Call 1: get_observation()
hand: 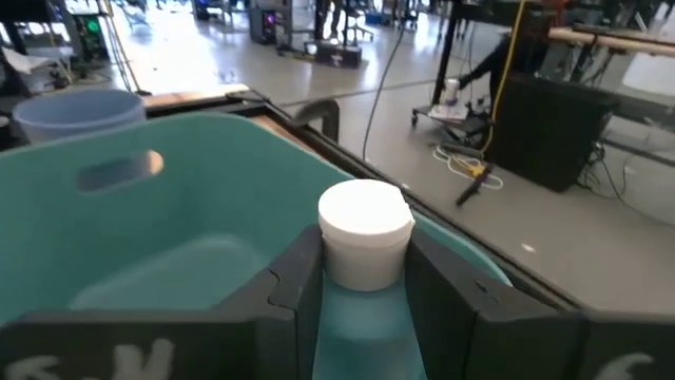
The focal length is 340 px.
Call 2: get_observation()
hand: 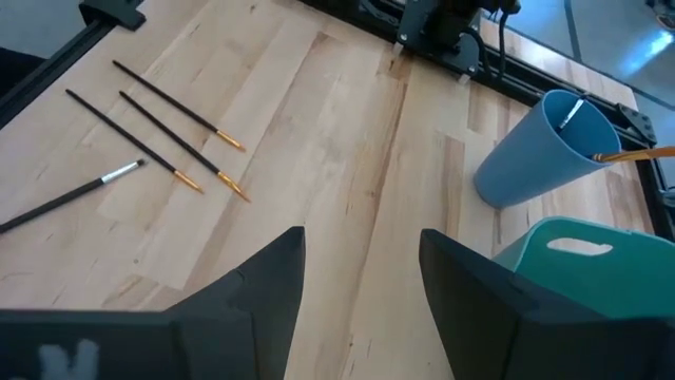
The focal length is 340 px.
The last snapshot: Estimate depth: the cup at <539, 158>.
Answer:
31.7 centimetres
